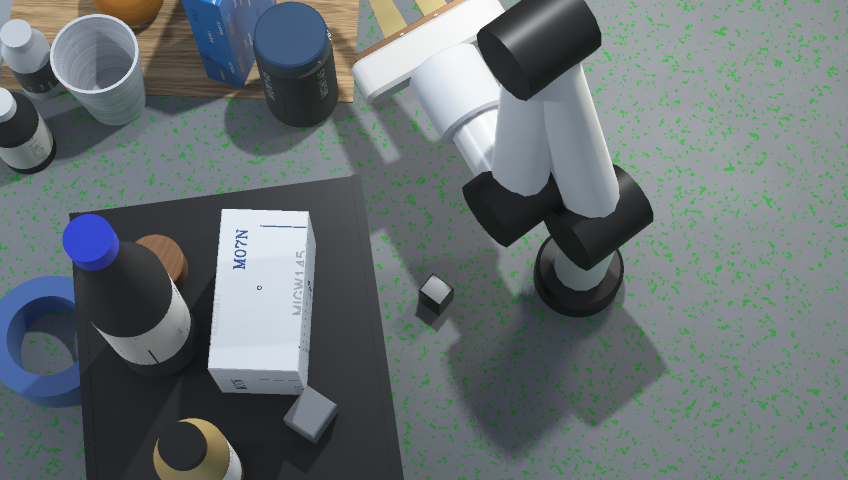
### 2 metres — is the block at (436, 294) closer than that to the camera? Write 1 for yes and 0 for no.
1

### 0.57 metres — is the bottle at (130, 298) closer than that to the camera? Write 1 for yes and 0 for no.
0

### 2 metres — is the cup at (101, 65) closer than that to the camera? Write 1 for yes and 0 for no.
1

### 3 metres — is the point at (37, 130) closer than that to the camera? Write 1 for yes and 0 for no.
1

### 0.66 metres — is the point at (404, 443) closer than that to the camera? Write 1 for yes and 0 for no.
0

